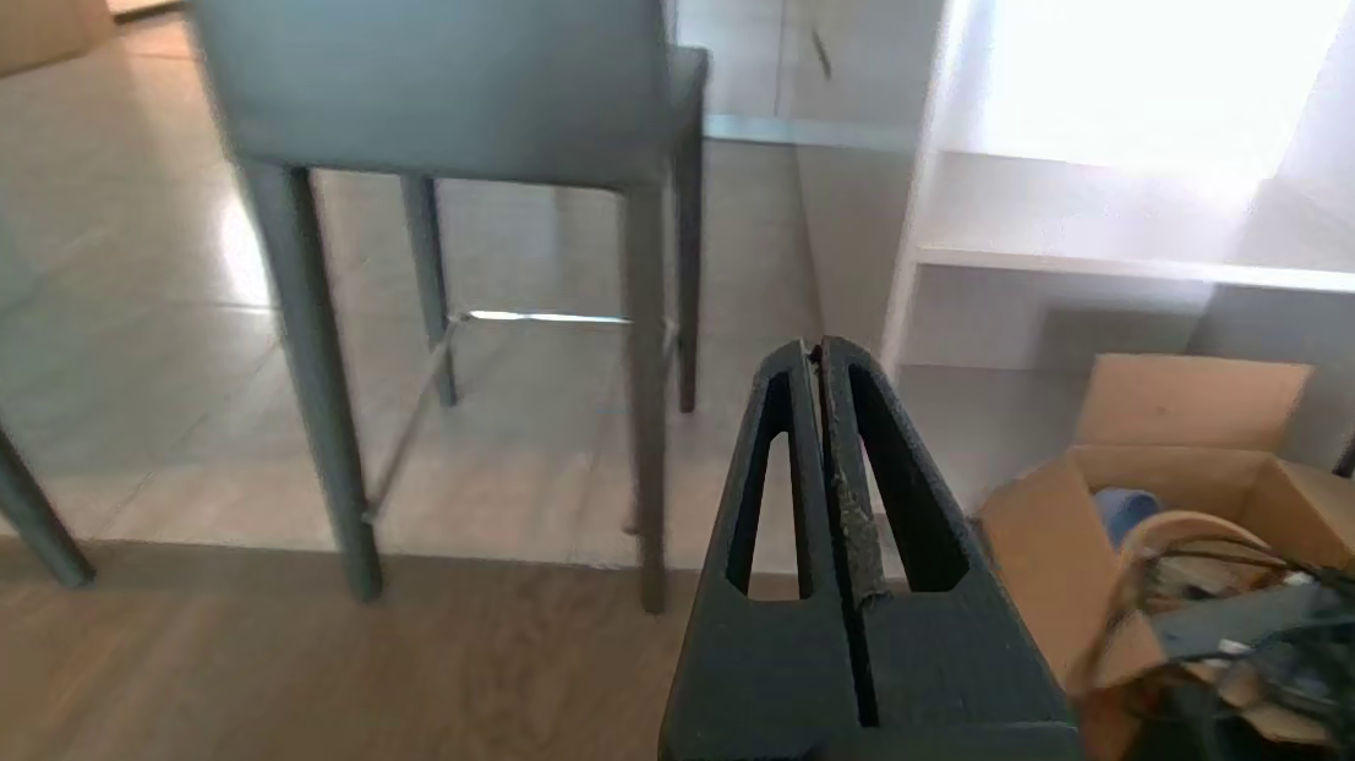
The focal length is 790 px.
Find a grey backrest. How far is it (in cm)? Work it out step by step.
Pixel: (418, 58)
Endpoints: (207, 64), (666, 64)
Span in pixels = 666 - 207 = 459 px
Real span ~ 36.4 cm
Distance = focal length * real span / span in pixels = 790 * 36.4 / 459 = 62.6 cm
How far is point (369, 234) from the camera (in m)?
1.79
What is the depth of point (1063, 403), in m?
1.20
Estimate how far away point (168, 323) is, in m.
1.42
